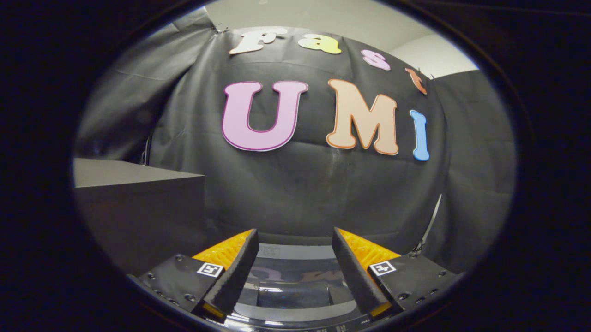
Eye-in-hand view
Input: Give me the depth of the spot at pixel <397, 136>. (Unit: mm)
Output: 506 millimeters
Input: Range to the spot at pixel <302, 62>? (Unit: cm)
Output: 47.1 centimeters
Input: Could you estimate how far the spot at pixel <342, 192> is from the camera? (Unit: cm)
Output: 49.7 centimeters
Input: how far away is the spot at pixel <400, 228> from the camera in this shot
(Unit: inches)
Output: 20.6 inches
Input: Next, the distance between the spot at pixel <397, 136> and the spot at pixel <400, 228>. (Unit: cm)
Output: 46.0 centimeters
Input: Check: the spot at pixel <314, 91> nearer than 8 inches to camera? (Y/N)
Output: N
